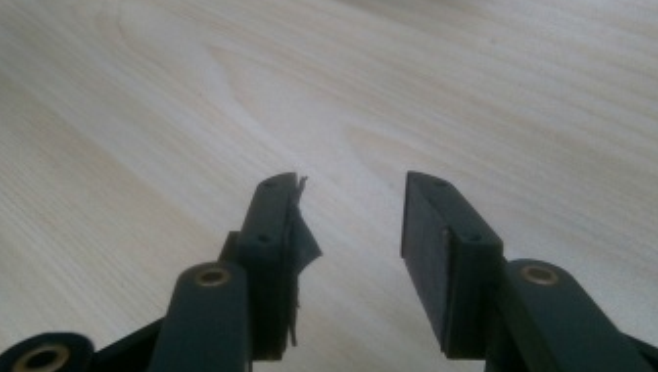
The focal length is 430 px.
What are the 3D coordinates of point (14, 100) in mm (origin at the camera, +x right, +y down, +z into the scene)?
(-169, -46, 219)

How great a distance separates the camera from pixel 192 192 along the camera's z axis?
0.576ft

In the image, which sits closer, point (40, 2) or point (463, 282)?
point (463, 282)

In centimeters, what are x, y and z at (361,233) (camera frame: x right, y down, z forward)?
(1.1, 1.7, 15.5)

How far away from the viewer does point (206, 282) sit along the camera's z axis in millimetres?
68

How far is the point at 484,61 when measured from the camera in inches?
6.73

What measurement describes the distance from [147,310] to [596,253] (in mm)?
157

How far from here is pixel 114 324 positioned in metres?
0.161

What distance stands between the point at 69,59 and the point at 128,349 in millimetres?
215

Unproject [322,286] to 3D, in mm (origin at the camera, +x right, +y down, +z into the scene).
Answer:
(-3, 35, 150)

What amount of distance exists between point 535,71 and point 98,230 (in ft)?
0.620

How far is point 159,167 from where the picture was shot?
0.184 meters

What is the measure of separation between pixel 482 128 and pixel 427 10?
6.2cm

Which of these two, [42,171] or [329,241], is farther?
[42,171]

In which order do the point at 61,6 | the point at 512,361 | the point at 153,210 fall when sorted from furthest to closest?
the point at 61,6
the point at 153,210
the point at 512,361

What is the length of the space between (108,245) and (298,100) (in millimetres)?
101

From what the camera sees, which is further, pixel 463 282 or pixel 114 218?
pixel 114 218

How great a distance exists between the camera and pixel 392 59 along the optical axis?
0.591ft

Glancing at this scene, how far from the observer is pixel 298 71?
0.188 m

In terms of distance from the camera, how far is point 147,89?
0.664 feet

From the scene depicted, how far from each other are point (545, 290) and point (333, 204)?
0.100m

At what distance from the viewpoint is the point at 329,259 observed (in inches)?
6.05

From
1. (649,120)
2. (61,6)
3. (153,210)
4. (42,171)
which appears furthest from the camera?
(61,6)
